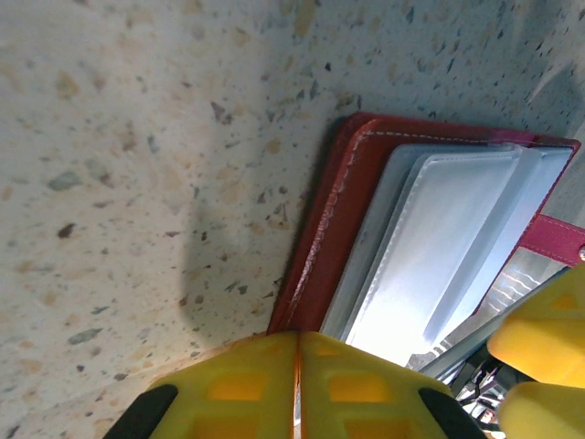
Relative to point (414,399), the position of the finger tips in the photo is higher.
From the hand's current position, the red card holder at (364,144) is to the right.
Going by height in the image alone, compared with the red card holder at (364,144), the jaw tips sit lower.
